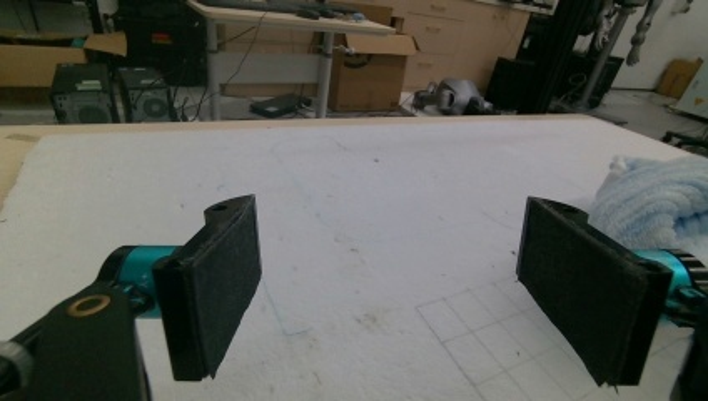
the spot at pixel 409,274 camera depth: 0.220 m
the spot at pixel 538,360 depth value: 0.179 m
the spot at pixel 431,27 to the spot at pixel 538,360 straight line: 3.052 m
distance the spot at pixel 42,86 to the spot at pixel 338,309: 2.648 m
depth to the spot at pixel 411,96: 2.888 m
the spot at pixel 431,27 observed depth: 2.825 m
